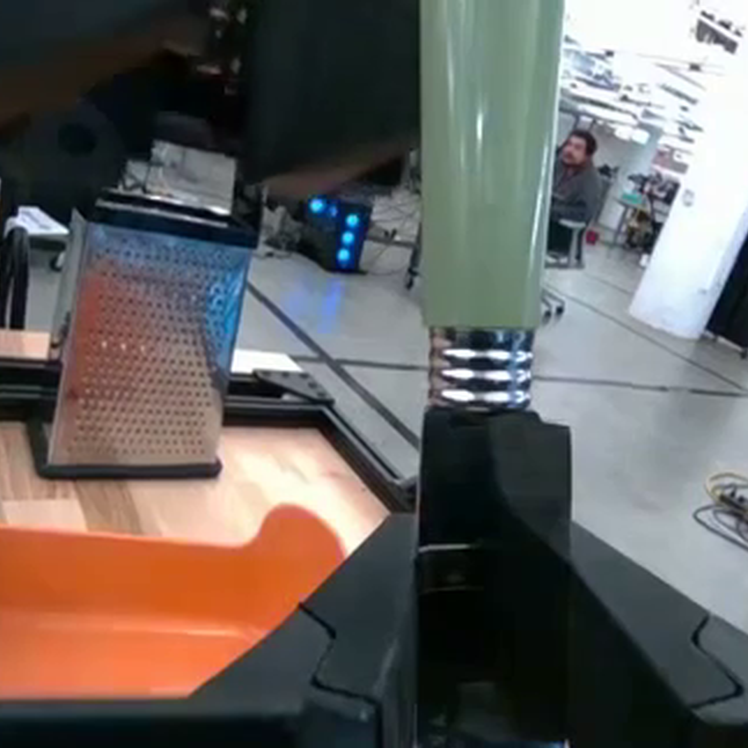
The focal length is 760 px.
From the image, the width of the metal grater at 144,336 is estimated at 11 cm.
The longest measurement of the metal grater at 144,336 is around 19 cm.
The distance from the camera to the metal grater at 144,336 is 50 cm.
The pale green handle at 494,160 appears at a camera distance of 8 cm.
